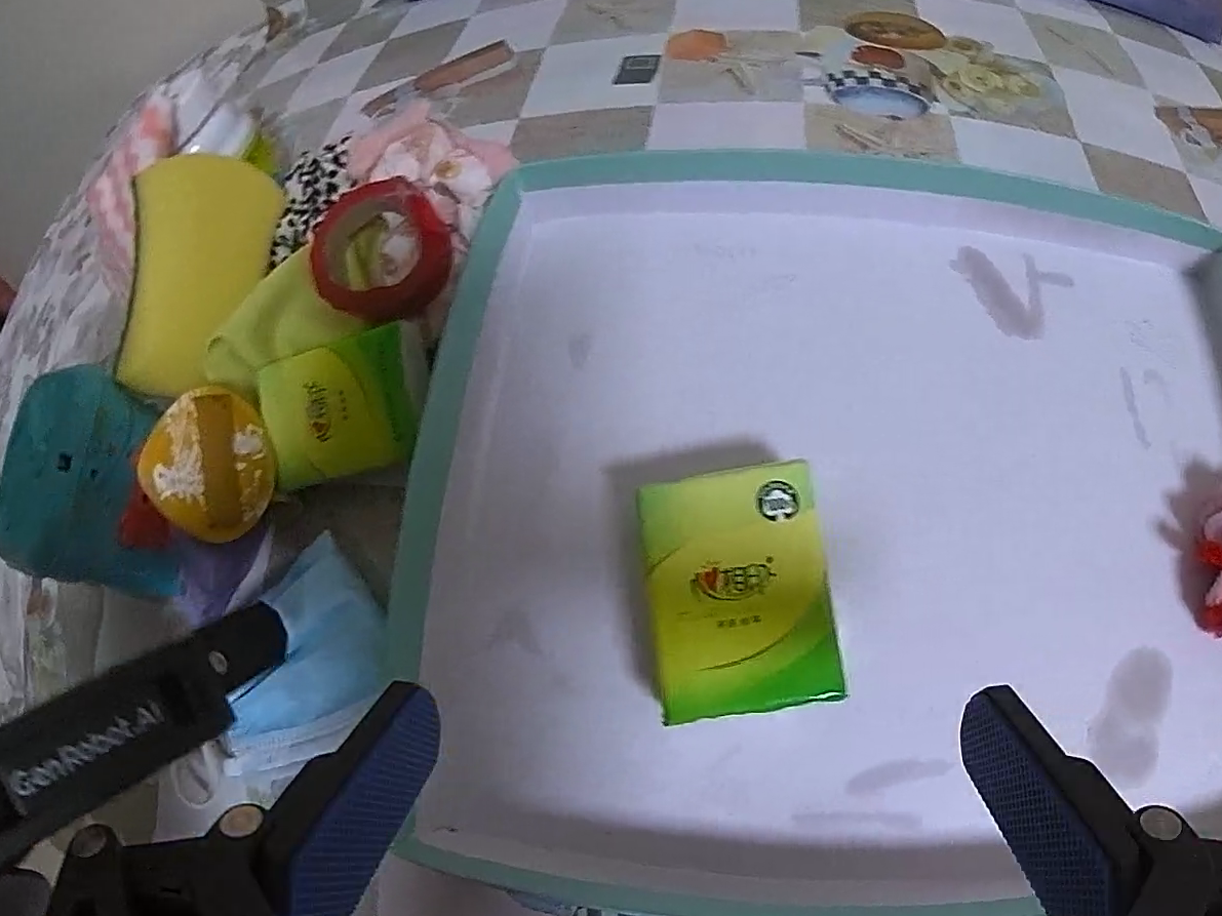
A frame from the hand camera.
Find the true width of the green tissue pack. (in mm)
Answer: 45 millimeters
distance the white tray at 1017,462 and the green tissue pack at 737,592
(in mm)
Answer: 101 millimeters
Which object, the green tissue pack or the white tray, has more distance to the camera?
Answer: the white tray
